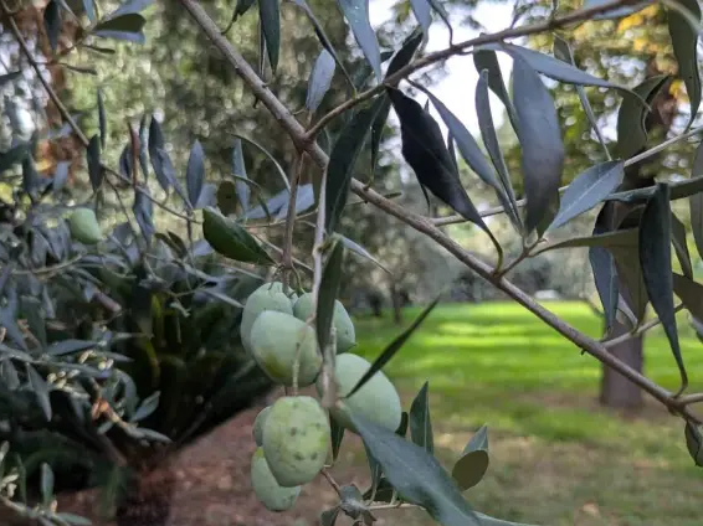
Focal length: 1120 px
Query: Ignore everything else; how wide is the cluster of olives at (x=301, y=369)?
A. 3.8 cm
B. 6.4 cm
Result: A
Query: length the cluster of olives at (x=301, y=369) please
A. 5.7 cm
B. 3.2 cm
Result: A
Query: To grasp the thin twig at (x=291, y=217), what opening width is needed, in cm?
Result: 0.2 cm
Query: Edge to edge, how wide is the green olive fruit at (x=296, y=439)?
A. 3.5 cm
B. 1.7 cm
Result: B
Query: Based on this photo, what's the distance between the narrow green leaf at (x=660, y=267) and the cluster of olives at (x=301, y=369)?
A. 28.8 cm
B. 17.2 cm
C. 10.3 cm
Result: C
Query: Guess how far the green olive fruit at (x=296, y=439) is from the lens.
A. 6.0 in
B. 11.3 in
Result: B
